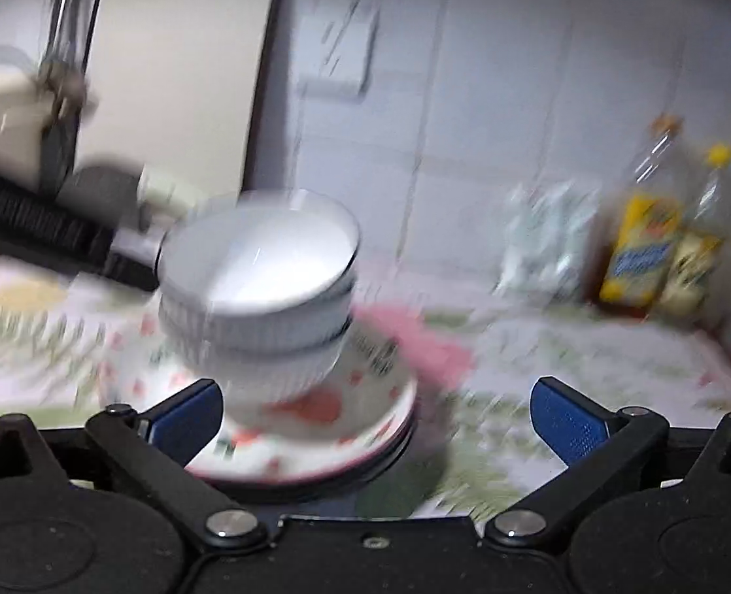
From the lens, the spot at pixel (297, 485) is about 23 cm away.
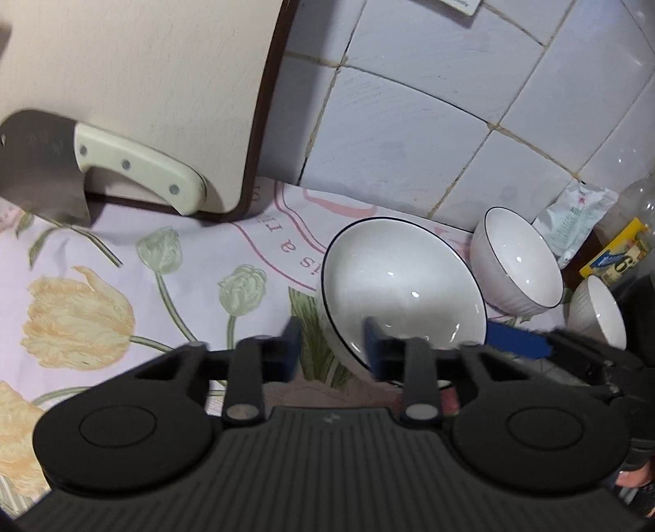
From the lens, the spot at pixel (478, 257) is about 26 cm away.
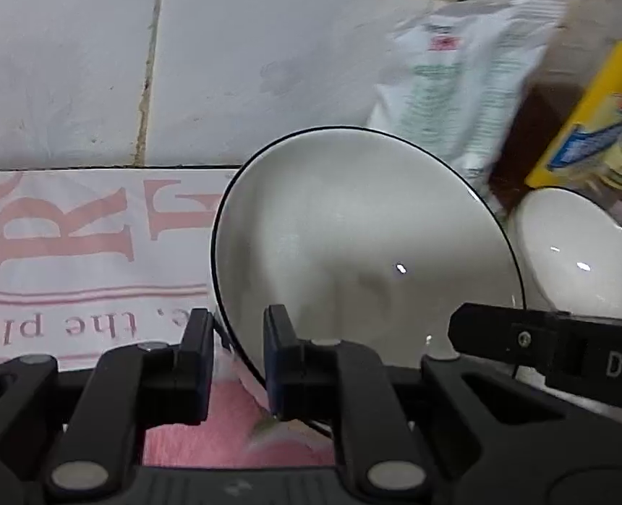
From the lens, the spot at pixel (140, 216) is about 29 cm away.
